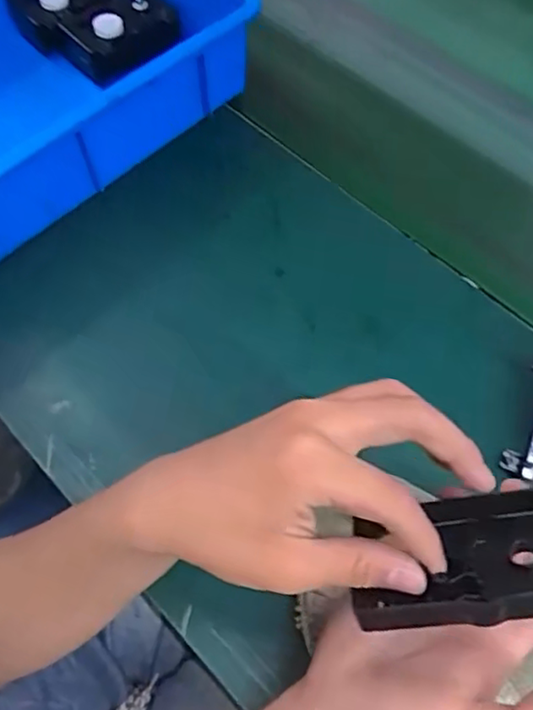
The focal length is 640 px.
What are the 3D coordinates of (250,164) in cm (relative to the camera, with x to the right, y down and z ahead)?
(-1.5, -18.0, 60.1)

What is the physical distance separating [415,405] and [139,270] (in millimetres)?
333

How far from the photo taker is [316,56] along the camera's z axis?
673 mm

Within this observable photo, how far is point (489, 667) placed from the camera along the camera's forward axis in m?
0.306

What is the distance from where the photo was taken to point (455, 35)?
0.740 m

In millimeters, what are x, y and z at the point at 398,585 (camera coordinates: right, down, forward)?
(58, 102, 280)

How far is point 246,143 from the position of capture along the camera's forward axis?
2.021 ft

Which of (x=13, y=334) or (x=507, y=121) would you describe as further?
(x=507, y=121)

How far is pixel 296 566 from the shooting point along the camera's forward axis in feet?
0.913

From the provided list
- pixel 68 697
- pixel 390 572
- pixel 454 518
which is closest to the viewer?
pixel 390 572

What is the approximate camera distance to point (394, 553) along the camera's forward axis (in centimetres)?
27.9

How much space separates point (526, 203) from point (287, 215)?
216 millimetres

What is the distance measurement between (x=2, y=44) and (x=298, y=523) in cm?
63.8

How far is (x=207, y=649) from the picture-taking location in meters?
0.402

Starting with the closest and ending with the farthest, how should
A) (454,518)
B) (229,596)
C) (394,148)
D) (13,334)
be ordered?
(454,518), (229,596), (13,334), (394,148)

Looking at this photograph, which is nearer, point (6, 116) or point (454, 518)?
point (454, 518)

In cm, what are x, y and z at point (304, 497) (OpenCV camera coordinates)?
(1.6, 5.9, 26.4)

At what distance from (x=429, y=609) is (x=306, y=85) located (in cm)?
55.2

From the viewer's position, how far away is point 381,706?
0.296 meters

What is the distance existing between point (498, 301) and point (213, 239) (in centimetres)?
24.7

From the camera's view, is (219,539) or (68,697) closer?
(219,539)

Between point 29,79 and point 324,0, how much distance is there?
1.213 feet

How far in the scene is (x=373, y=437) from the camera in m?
0.283
